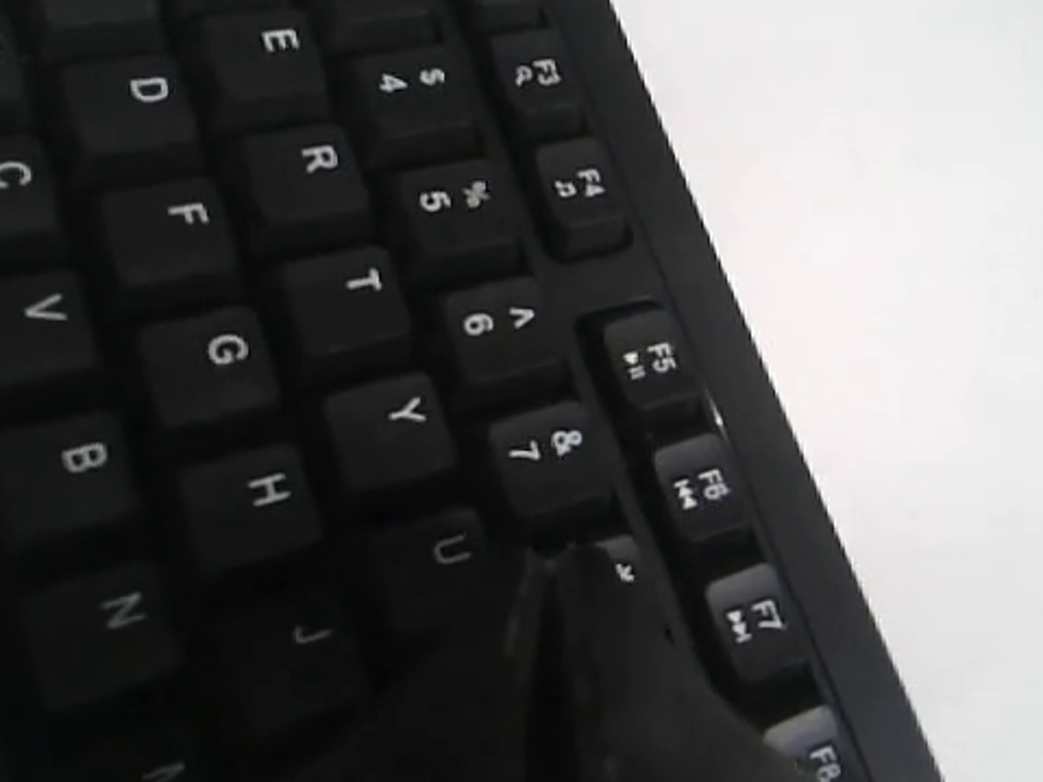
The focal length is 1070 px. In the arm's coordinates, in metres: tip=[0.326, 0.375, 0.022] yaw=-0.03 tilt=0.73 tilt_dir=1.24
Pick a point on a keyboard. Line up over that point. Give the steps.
Keyboard: at (231, 229)
Where the gripper would land: (514, 688)
Error right in the image ≈ -0.040 m
Error up in the image ≈ 0.057 m
Image right, in the arm's axes = (cos(yaw), sin(yaw)) = (cos(-0.03), sin(-0.03)) = (1.000, -0.030)
Image up, in the arm's axes = (-sin(yaw), cos(yaw)) = (0.030, 1.000)
Move = error right × image right + error up × image up = -0.040 × (1.000, -0.030) + 0.057 × (0.030, 1.000) = (-0.038, 0.058) m
New position = tip + move = (0.326, 0.375) + (-0.038, 0.058) = (0.288, 0.433) m
Distance to move = √((-0.038)² + 0.058²) = 0.069 m
Lined up before moving (within 0.02 m)? 0.069 ≥ 0.02, so no
